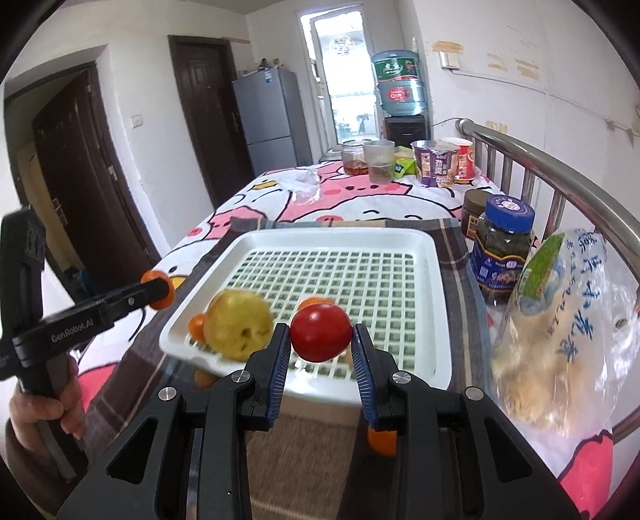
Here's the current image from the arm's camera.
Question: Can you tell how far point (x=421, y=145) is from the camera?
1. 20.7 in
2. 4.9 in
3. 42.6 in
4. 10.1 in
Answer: 1

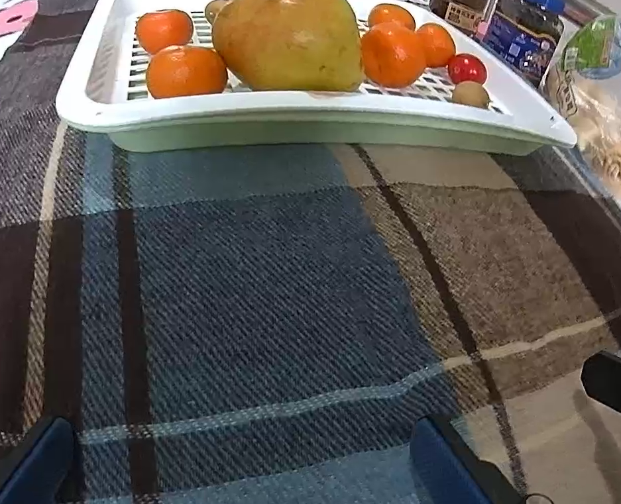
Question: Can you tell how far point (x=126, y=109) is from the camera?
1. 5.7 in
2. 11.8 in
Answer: 1

